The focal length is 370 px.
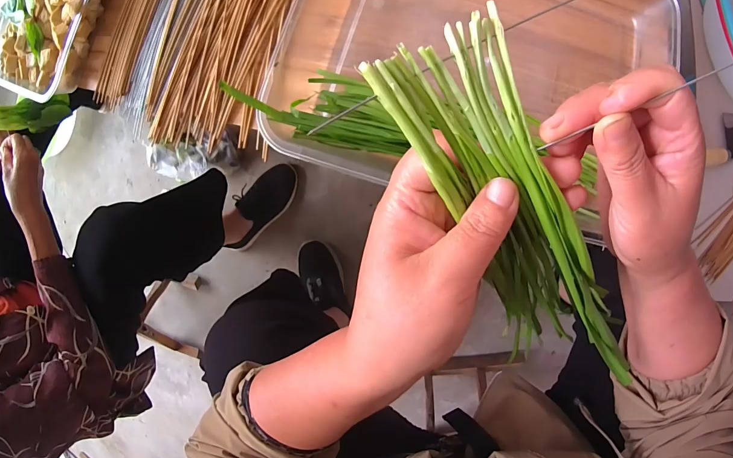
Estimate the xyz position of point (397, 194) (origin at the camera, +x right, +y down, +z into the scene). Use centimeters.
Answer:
(1.4, -1.6, 17.4)

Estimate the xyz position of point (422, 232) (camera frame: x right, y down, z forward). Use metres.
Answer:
(0.026, 0.002, 0.172)

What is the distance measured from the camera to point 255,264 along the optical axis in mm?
864

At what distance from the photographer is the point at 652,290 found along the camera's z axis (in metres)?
0.180

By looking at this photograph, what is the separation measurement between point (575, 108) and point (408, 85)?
7.5 centimetres

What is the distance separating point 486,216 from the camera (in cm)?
16.2

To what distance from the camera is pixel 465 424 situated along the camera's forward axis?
36.5cm

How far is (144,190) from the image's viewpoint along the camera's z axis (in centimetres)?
91.4

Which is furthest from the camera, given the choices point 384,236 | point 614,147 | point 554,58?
point 554,58

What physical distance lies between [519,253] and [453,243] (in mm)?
54

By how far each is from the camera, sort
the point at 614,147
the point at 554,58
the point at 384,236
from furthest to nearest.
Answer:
the point at 554,58
the point at 384,236
the point at 614,147

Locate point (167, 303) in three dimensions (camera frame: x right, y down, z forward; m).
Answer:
(-0.545, 0.224, 0.908)

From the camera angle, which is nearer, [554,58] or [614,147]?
[614,147]

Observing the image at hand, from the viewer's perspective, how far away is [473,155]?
0.523ft

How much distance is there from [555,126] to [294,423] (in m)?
0.234

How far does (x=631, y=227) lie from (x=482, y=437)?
0.278 meters

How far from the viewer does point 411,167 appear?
0.569ft

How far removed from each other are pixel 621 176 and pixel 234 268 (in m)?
0.867

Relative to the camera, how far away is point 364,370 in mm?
185

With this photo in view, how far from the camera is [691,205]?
0.424 feet

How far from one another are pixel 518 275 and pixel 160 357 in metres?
1.103

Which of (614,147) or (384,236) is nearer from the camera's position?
(614,147)
